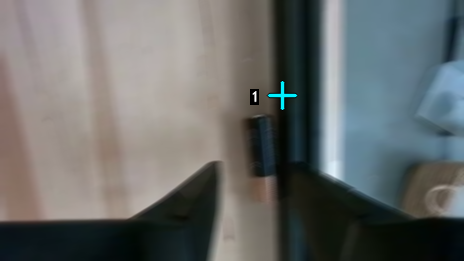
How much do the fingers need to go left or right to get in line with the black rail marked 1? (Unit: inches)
0.6 to the right
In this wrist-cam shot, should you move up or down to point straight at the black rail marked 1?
up
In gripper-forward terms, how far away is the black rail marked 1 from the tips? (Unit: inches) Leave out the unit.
1.4
